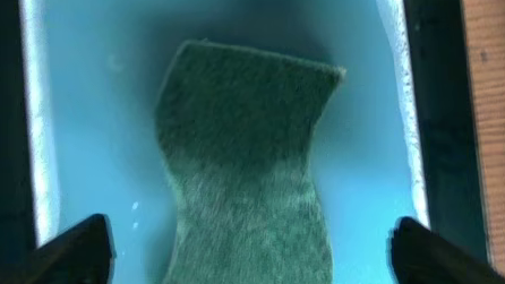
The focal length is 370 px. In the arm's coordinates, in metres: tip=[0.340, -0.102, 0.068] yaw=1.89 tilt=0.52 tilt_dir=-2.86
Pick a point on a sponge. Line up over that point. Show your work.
Sponge: pixel (244, 162)
Where the gripper would land: (246, 190)
Offset right in the picture ≈ -0.001 m
Offset up in the picture ≈ 0.013 m
Picture right, in the arm's axes = (cos(yaw), sin(yaw)) = (cos(1.89), sin(1.89)) = (-0.314, 0.949)
Picture up, in the arm's axes = (-sin(yaw), cos(yaw)) = (-0.949, -0.314)
Move = offset right * picture right + offset up * picture up = -0.001 * (-0.314, 0.949) + 0.013 * (-0.949, -0.314) = (-0.012, -0.005) m
Target = tip + move = (0.340, -0.102) + (-0.012, -0.005) = (0.328, -0.107) m
Distance to move = sqrt((-0.012)^2 + (-0.005)^2) = 0.013 m
Lined up before moving (within 0.02 m)? 0.013 < 0.02, so yes
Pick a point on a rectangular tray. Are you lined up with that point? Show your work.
Rectangular tray: pixel (91, 71)
Where the gripper would land: (246, 190)
Offset right in the picture ≈ -0.074 m
Offset up in the picture ≈ 0.055 m
Picture right, in the arm's axes = (cos(yaw), sin(yaw)) = (cos(1.89), sin(1.89)) = (-0.314, 0.949)
Picture up, in the arm's axes = (-sin(yaw), cos(yaw)) = (-0.949, -0.314)
Move = offset right * picture right + offset up * picture up = -0.074 * (-0.314, 0.949) + 0.055 * (-0.949, -0.314) = (-0.029, -0.087) m
Target = tip + move = (0.340, -0.102) + (-0.029, -0.087) = (0.311, -0.189) m
Distance to move = sqrt((-0.029)^2 + (-0.087)^2) = 0.092 m
Lined up (within 0.02 m)? 0.092 >= 0.02, so no
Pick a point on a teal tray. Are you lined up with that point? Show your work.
Teal tray: pixel (80, 105)
Where the gripper would land: (246, 190)
Offset right in the picture ≈ -0.079 m
Offset up in the picture ≈ 0.039 m
Picture right, in the arm's axes = (cos(yaw), sin(yaw)) = (cos(1.89), sin(1.89)) = (-0.314, 0.949)
Picture up, in the arm's axes = (-sin(yaw), cos(yaw)) = (-0.949, -0.314)
Move = offset right * picture right + offset up * picture up = -0.079 * (-0.314, 0.949) + 0.039 * (-0.949, -0.314) = (-0.012, -0.087) m
Target = tip + move = (0.340, -0.102) + (-0.012, -0.087) = (0.328, -0.189) m
Distance to move = sqrt((-0.012)^2 + (-0.087)^2) = 0.088 m
Lined up (within 0.02 m)? 0.088 >= 0.02, so no
